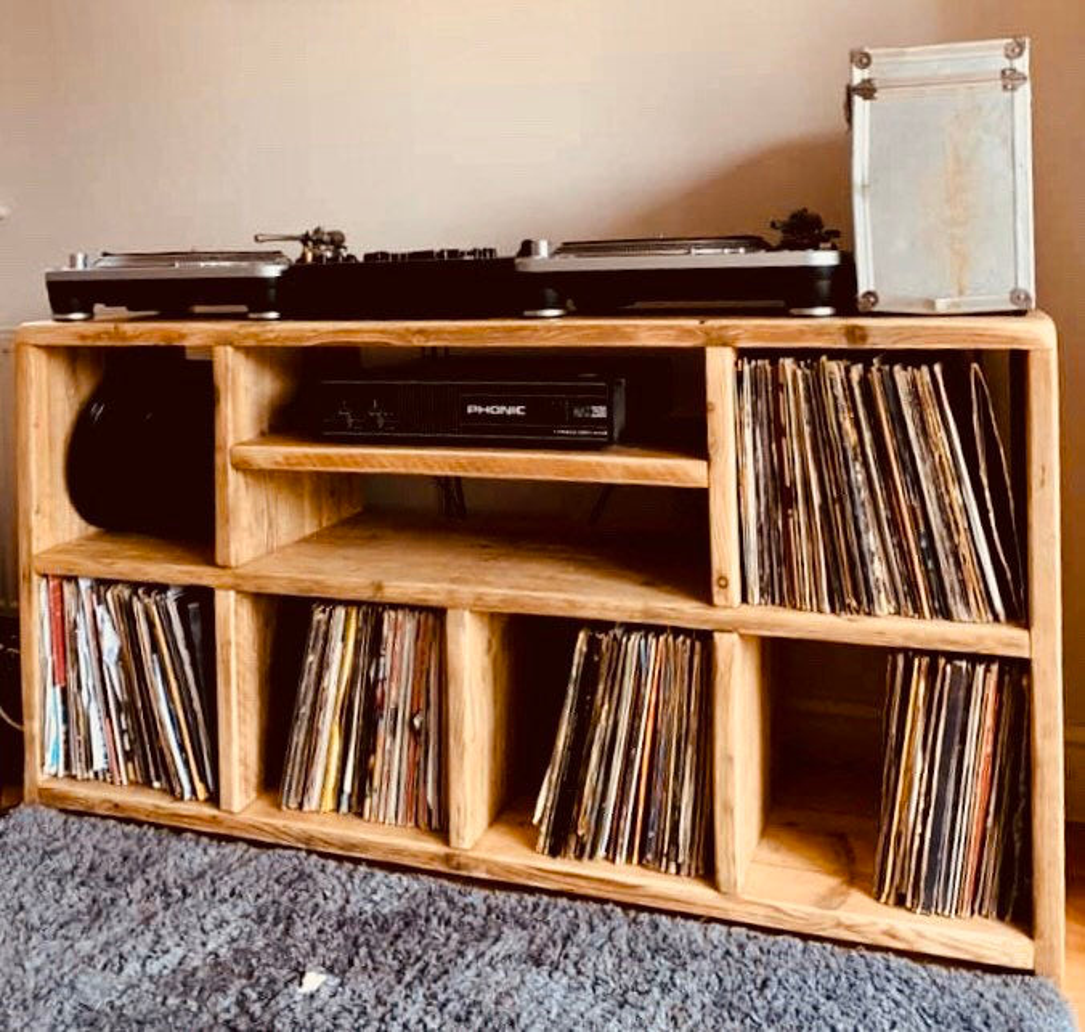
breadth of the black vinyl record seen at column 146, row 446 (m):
0.29
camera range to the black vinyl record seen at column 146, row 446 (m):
2.92
